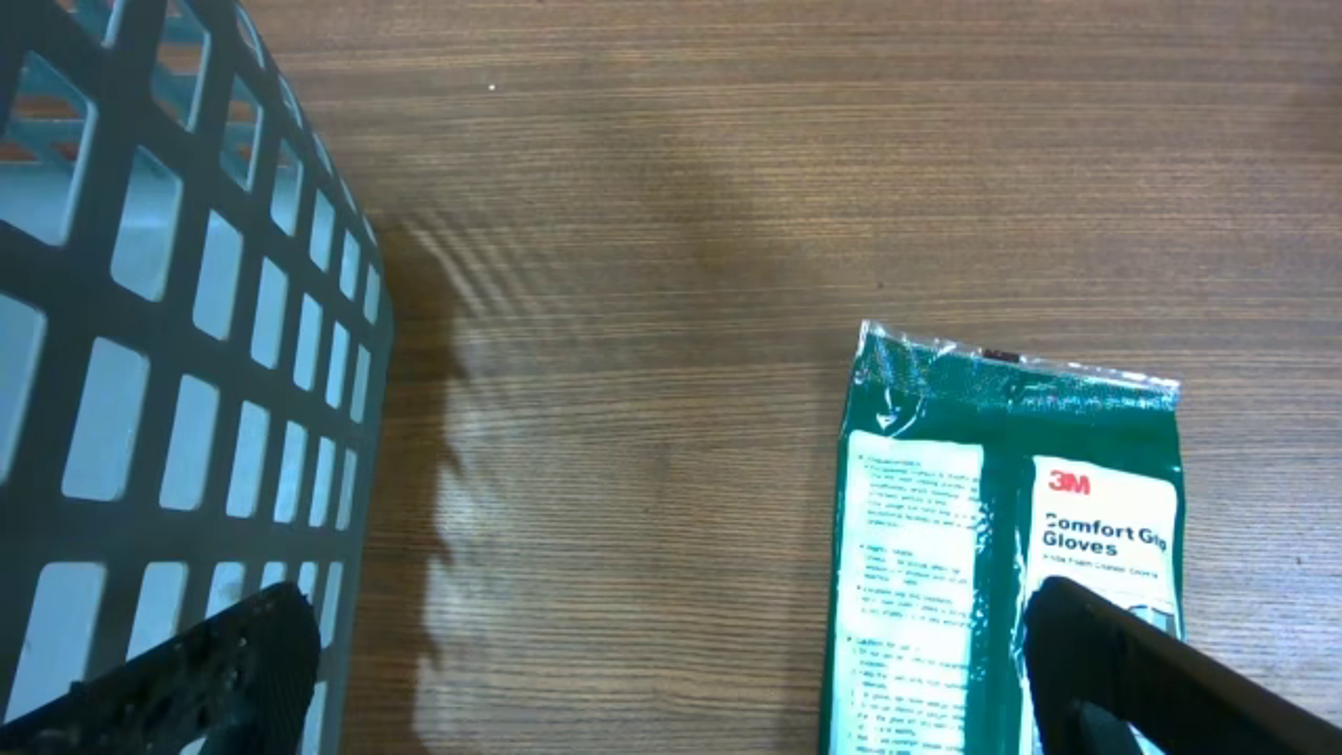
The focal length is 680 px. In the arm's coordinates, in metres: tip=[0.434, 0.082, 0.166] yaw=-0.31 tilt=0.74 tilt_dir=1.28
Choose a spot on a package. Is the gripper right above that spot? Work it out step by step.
Package: pixel (1009, 485)
Spot straight below the gripper: (679, 595)
Gap right in the image ~ 0.127 m
Gap up in the image ~ 0.041 m
Image right, in the arm's axes = (cos(yaw), sin(yaw)) = (cos(-0.31), sin(-0.31)) = (0.952, -0.305)
Image up, in the arm's axes = (-sin(yaw), cos(yaw)) = (0.305, 0.952)
Move = gap right * image right + gap up * image up = 0.127 * (0.952, -0.305) + 0.041 * (0.305, 0.952) = (0.133, 0.000) m
Target = tip + move = (0.434, 0.082) + (0.133, 0.000) = (0.567, 0.082) m
Distance to move = sqrt(0.133**2 + 0.000**2) = 0.133 m
Lined up (within 0.02 m)? 0.133 >= 0.02, so no
